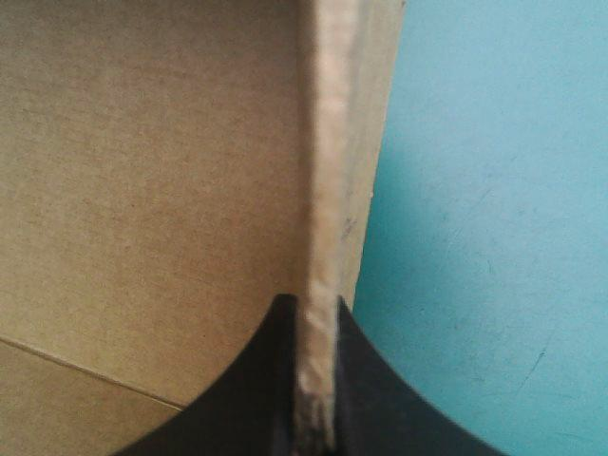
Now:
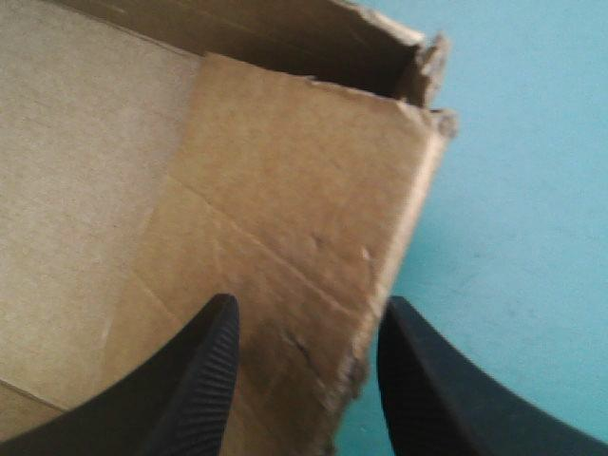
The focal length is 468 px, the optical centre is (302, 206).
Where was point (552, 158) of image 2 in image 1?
[538, 102]
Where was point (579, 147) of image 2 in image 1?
[555, 92]
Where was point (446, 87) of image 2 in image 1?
[458, 67]
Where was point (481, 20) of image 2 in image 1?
[475, 22]
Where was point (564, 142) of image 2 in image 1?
[545, 91]
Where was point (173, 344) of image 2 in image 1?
on the gripper
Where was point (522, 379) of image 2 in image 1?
[543, 260]
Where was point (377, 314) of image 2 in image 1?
moved
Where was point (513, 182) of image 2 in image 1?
[514, 122]
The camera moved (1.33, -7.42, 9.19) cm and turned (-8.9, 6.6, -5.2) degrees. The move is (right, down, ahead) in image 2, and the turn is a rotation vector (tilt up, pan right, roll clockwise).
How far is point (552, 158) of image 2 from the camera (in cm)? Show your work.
In image 1: (538, 102)
Lens distortion: small
Without the rotation = (538, 102) rotated by (8.9, -6.6, 5.2) degrees = (494, 50)
Disparity in y = 50 − 158 = -108 px
Pixels from centre = 50 − 206 = -156 px
Depth = (focal length × move down − pixels from centre × move ahead) / disparity = (468 × (-7.42) − (-156) × 9.19) / (-108) = (-3472.56 − (-1433.64)) / (-108) = -2038.92 / (-108) = 18.9 cm
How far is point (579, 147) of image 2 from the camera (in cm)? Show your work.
In image 1: (555, 92)
Lens distortion: small
Without the rotation = (555, 92) rotated by (8.9, -6.6, 5.2) degrees = (511, 42)
Disparity in y = 42 − 147 = -105 px
Pixels from centre = 42 − 206 = -164 px
Depth = (focal length × move down − pixels from centre × move ahead) / disparity = (468 × (-7.42) − (-164) × 9.19) / (-105) = (-3472.56 − (-1507.16)) / (-105) = -1965.4 / (-105) = 18.7 cm
